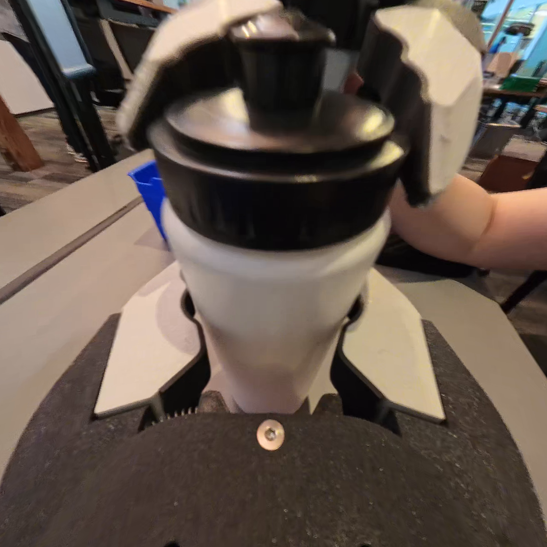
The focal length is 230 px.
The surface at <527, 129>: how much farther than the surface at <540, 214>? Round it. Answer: Looks like 162 inches.
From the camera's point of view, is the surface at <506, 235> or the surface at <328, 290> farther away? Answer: That's the surface at <506, 235>.
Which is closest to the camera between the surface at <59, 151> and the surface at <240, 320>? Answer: The surface at <240, 320> is in front.
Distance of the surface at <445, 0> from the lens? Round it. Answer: Maybe 4 inches.
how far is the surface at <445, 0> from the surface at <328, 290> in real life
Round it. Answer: Looks like 5 inches.
